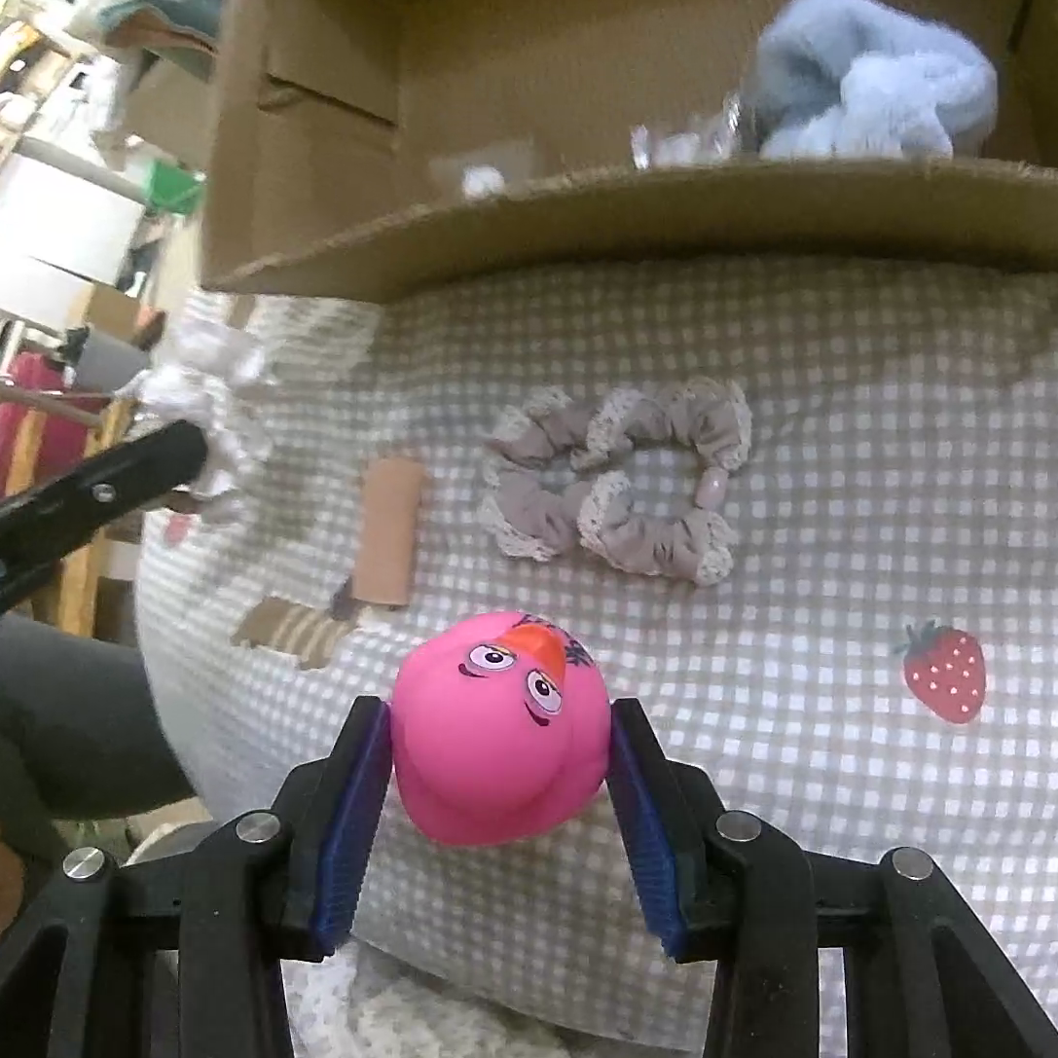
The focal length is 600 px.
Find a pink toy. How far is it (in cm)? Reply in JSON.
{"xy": [501, 716], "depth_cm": 9.0}
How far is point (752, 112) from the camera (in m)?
0.13
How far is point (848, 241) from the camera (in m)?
0.12
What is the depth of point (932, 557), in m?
0.12
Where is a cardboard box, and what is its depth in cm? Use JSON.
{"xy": [345, 150], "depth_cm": 21.0}
